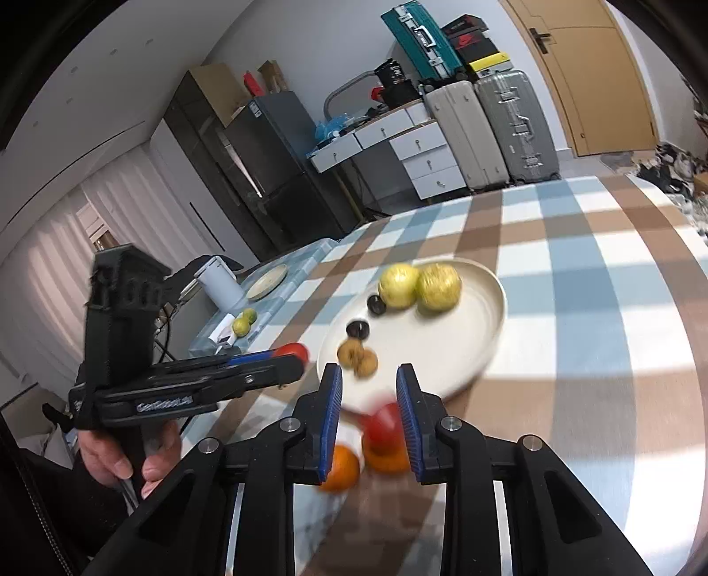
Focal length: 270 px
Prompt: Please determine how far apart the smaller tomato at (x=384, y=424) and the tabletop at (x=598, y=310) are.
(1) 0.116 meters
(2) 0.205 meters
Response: (2)

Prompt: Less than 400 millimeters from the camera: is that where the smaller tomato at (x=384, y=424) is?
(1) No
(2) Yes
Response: (2)

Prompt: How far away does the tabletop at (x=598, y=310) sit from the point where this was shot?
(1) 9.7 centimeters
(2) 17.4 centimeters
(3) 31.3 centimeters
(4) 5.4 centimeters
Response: (2)

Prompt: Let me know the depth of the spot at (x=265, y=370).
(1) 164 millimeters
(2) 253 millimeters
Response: (1)

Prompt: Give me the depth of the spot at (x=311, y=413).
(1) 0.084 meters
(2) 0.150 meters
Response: (1)

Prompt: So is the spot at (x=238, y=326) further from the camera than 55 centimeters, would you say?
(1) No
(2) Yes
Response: (2)

